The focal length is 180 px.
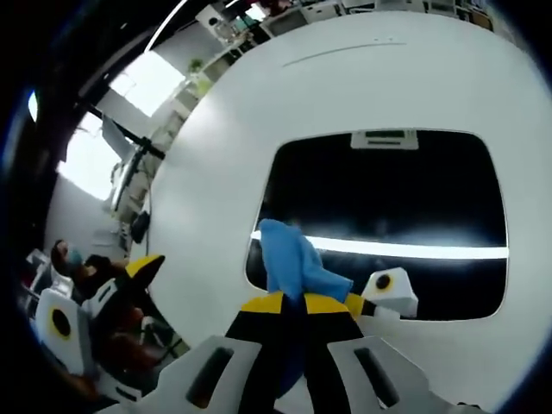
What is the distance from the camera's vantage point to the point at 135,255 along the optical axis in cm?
38.5

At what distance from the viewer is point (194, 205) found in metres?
0.272

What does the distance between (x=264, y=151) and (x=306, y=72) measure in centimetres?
20.2

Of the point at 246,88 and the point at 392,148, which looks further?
the point at 246,88

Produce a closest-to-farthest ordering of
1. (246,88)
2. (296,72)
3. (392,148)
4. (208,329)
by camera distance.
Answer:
(392,148) → (208,329) → (296,72) → (246,88)

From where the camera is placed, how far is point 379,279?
10.5cm

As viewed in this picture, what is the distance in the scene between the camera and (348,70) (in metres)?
0.218

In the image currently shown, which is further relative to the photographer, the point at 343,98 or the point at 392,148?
the point at 343,98

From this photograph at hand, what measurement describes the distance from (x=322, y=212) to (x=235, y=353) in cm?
12.1

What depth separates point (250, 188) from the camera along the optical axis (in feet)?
0.702

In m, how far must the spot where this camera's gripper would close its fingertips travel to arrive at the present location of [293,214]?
0.063

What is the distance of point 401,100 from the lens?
0.151 m

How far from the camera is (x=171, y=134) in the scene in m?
3.644

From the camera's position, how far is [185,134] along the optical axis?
1.599ft

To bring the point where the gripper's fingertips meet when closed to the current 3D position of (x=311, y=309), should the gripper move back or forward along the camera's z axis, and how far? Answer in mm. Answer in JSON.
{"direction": "back", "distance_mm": 41}

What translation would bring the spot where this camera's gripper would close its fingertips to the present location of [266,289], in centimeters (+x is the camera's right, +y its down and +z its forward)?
(-2.8, 1.3, 2.0)

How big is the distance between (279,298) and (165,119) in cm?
507.3

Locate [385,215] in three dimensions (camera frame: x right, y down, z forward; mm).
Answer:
(74, 3, 121)

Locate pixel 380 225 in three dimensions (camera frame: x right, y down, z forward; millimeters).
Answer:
(70, 10, 120)

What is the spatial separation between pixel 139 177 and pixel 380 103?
13.786 feet

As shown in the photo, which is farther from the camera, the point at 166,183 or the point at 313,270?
the point at 166,183

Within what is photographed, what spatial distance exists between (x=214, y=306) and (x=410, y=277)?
195 mm

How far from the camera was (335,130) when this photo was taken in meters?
0.182

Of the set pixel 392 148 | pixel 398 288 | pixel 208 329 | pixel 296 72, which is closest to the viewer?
pixel 398 288

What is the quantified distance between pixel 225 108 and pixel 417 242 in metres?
0.468

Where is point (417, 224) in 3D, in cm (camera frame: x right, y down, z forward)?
(9.4, 1.0, 10.6)

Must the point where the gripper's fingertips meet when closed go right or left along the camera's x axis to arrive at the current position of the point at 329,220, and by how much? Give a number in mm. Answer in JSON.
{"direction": "right", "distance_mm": 24}
